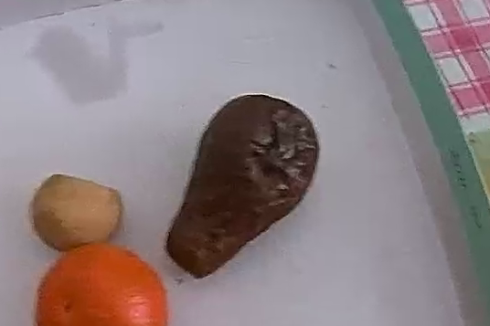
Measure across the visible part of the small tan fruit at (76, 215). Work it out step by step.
Physical span ≈ 2.7 cm
Endpoints: (29, 206), (120, 225)
Span in pixels = √((120 − 29)² + (225 − 206)²) = 93 px
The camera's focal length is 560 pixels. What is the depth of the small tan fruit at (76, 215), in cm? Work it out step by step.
Depth = focal length × physical span / span in pixels = 560 × 2.7 / 93 = 16.3 cm
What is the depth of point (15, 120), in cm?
19.3
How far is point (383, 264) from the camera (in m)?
0.162
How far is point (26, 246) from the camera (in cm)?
17.5
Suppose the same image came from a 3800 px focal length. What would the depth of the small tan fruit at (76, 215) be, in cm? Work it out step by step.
Depth = focal length × physical span / span in pixels = 3800 × 2.7 / 93 = 110.3 cm
